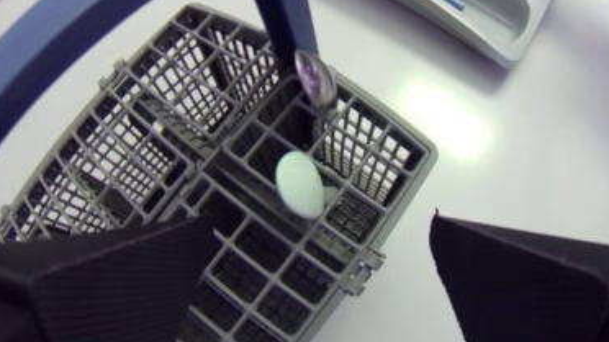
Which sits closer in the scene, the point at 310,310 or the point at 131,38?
the point at 310,310

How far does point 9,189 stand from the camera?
282 mm

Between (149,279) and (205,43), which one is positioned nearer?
(149,279)

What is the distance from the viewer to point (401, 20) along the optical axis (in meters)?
0.309

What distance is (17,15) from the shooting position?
1.203 ft

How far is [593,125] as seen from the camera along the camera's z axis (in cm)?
26.2

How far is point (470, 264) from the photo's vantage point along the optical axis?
0.274 ft

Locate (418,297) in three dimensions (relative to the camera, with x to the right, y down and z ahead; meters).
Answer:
(0.076, 0.088, 0.235)

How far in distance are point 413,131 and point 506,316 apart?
0.301ft

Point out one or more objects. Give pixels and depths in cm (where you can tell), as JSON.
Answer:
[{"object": "metal spoon", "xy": [310, 71], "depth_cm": 12.7}, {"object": "pale green spoon", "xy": [300, 182]}]

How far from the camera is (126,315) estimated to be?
0.215 feet

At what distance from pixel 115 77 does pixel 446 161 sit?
22.7 cm

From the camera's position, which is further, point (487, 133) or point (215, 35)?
point (487, 133)

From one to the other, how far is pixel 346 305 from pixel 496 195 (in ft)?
0.447

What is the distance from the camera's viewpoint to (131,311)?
0.067 m

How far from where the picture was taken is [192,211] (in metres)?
0.140

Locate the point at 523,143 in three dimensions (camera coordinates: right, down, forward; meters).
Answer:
(0.177, -0.019, 0.264)

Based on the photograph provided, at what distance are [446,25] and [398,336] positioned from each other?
25.1cm
